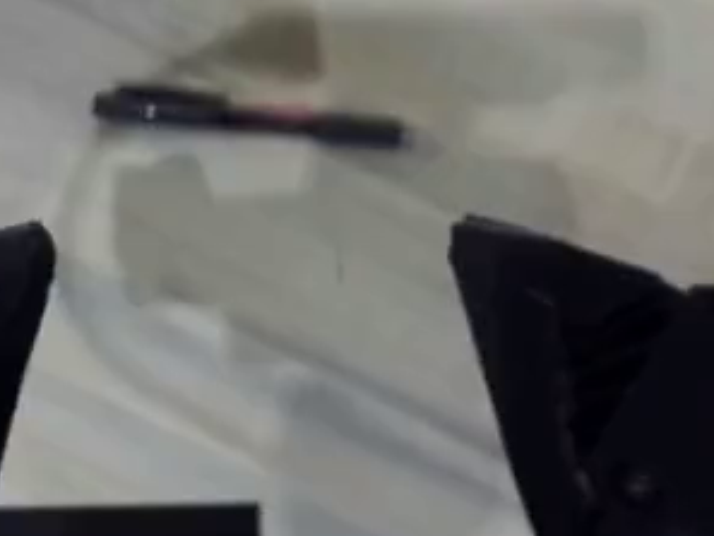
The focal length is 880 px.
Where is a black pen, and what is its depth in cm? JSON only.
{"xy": [147, 104], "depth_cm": 35.7}
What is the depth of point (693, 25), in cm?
36.2
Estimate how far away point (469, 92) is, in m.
0.366
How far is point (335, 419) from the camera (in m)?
0.391
